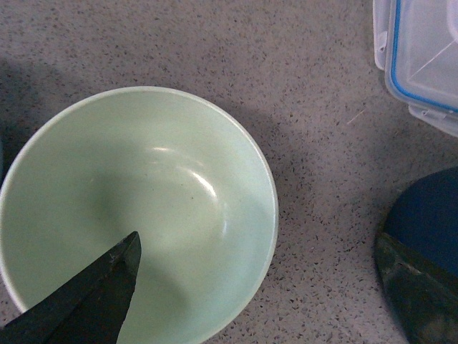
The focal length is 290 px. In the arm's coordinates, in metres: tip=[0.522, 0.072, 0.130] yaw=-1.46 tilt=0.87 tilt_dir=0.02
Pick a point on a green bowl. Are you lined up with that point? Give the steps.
Green bowl: pixel (153, 161)
Going straight down, the gripper lands at: (226, 255)
Gap right in the picture ≈ -0.049 m
Gap up in the picture ≈ 0.059 m
Picture right, in the arm's axes = (cos(yaw), sin(yaw)) = (cos(-1.46), sin(-1.46)) = (0.111, -0.994)
Picture up, in the arm's axes = (-sin(yaw), cos(yaw)) = (0.994, 0.111)
Move = gap right · picture right + gap up · picture up = -0.049 · (0.111, -0.994) + 0.059 · (0.994, 0.111) = (0.053, 0.055) m
New position = tip + move = (0.522, 0.072) + (0.053, 0.055) = (0.575, 0.127) m
Distance to move = √(0.053² + 0.055²) = 0.076 m
Lined up (within 0.02 m)? 0.076 ≥ 0.02, so no
